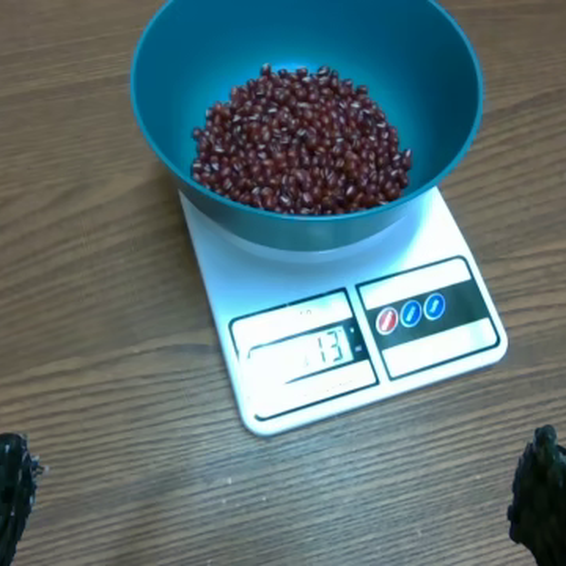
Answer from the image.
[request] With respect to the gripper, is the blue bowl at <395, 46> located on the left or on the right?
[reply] Right
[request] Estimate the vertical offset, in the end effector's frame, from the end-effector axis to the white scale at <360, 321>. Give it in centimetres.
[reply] 6.8 centimetres down
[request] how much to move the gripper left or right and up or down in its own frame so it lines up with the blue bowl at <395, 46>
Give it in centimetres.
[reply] 6.4 centimetres right, 6.6 centimetres up
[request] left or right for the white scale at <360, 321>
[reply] Right
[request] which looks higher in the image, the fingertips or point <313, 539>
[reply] The fingertips
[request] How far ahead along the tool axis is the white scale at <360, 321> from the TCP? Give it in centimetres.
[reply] 17.0 centimetres
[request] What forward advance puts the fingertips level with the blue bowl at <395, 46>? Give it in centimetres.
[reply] 25.0 centimetres
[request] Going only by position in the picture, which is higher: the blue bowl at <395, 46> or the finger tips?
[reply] The blue bowl at <395, 46>
